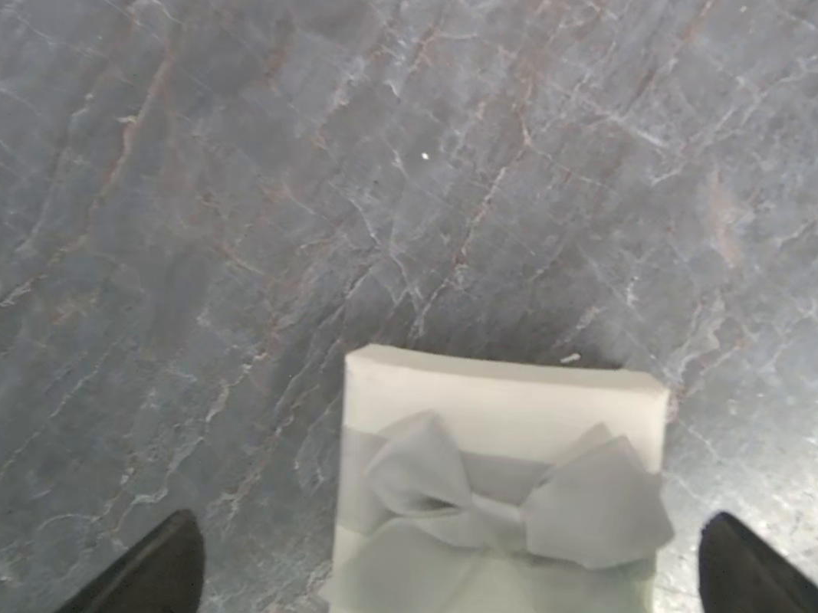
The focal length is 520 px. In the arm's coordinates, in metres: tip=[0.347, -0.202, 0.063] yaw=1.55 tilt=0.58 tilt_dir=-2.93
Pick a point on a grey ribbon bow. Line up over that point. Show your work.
Grey ribbon bow: pixel (591, 509)
Spot straight below the gripper: (468, 487)
Error right in the image ≈ 0.026 m
Error up in the image ≈ -0.002 m
Image right, in the arm's axes = (cos(yaw), sin(yaw)) = (cos(1.55), sin(1.55)) = (0.021, 1.000)
Image up, in the arm's axes = (-sin(yaw), cos(yaw)) = (-1.000, 0.021)
Move = error right * image right + error up * image up = 0.026 * (0.021, 1.000) + (-0.002) * (-1.000, 0.021) = (0.003, 0.026) m
Target = tip + move = (0.347, -0.202) + (0.003, 0.026) = (0.350, -0.176) m
Length of the move = sqrt(0.003^2 + 0.026^2) = 0.026 m
Already lined up (within 0.02 m)? 0.026 >= 0.02, so no
